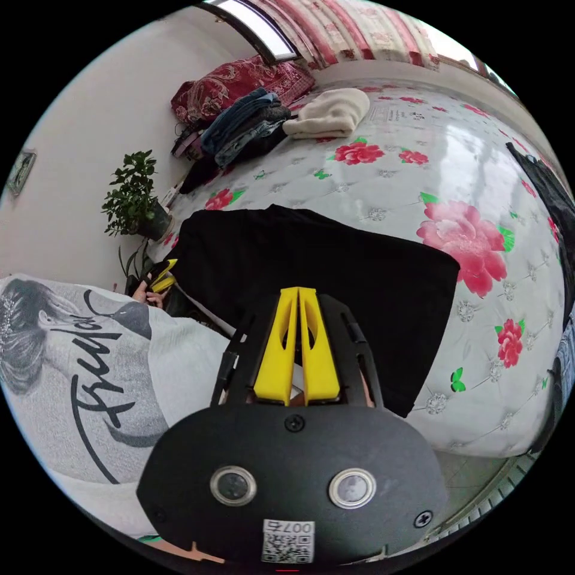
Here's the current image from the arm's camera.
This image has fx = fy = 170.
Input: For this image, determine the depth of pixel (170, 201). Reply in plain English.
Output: The distance between the lens and pixel (170, 201) is 95.1 cm.
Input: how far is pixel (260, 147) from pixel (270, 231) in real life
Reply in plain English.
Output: Between pixel (270, 231) and pixel (260, 147), the distance is 47.8 cm.
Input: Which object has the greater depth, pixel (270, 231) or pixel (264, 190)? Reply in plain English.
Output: Of pixel (270, 231) and pixel (264, 190), the one farther from the camera is pixel (264, 190).
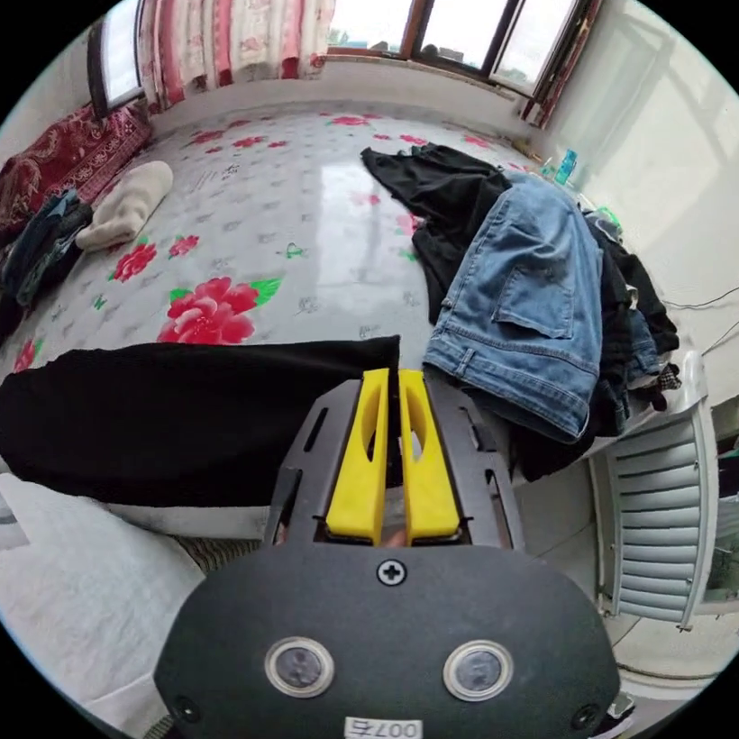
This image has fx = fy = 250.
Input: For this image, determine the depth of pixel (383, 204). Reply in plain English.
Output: The distance between the lens and pixel (383, 204) is 61.3 cm.
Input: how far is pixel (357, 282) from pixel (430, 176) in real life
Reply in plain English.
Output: Between pixel (430, 176) and pixel (357, 282), the distance is 48.5 cm.
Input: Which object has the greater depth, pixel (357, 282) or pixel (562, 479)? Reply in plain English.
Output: Of pixel (357, 282) and pixel (562, 479), the one farther from the camera is pixel (562, 479).
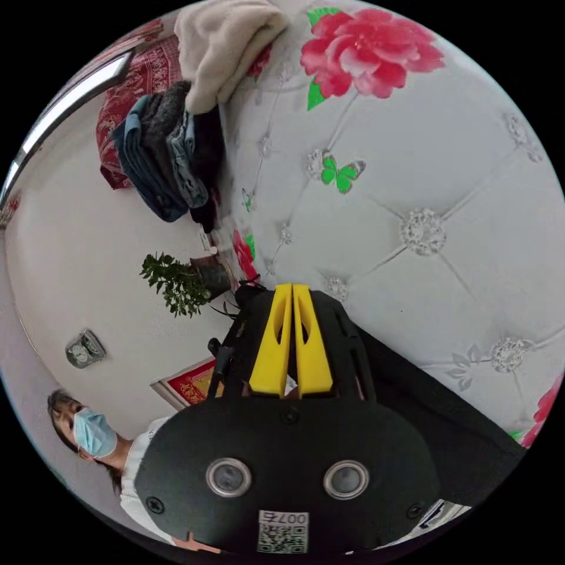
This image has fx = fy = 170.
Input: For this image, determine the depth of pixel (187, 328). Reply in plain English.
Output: The distance between the lens and pixel (187, 328) is 110.3 cm.
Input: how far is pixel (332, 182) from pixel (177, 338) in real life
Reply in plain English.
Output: Between pixel (177, 338) and pixel (332, 182), the distance is 133.3 cm.
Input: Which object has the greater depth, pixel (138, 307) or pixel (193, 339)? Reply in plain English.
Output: Of pixel (138, 307) and pixel (193, 339), the one farther from the camera is pixel (193, 339).
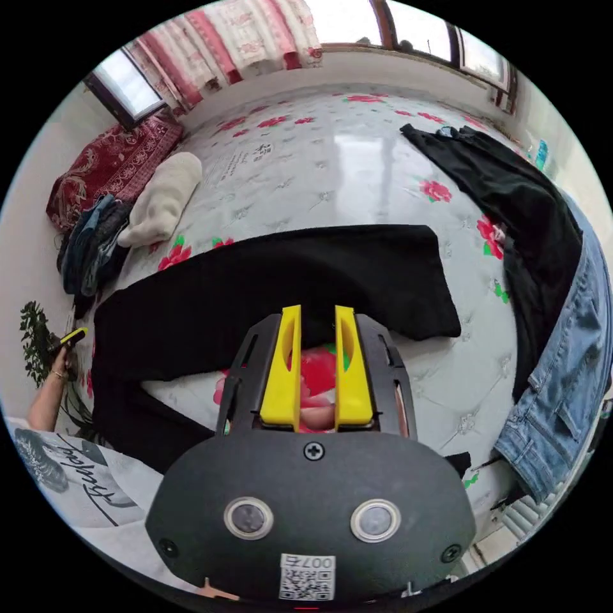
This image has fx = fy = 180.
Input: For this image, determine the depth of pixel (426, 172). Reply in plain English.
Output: The distance between the lens and pixel (426, 172) is 29.8 cm.
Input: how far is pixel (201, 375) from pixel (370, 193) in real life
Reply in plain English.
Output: Between pixel (370, 193) and pixel (201, 375), the distance is 47.4 cm.
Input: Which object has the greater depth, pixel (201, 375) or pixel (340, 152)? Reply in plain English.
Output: Of pixel (201, 375) and pixel (340, 152), the one farther from the camera is pixel (340, 152).
